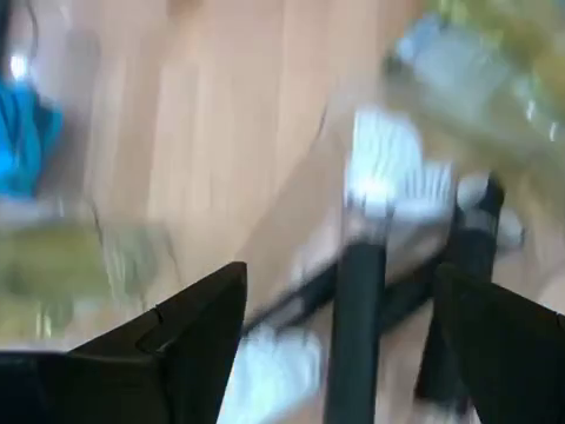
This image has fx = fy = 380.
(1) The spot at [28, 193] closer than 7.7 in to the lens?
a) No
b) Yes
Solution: a
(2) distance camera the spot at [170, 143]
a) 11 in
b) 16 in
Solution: b
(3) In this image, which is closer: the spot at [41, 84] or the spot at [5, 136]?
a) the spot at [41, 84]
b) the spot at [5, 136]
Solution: b
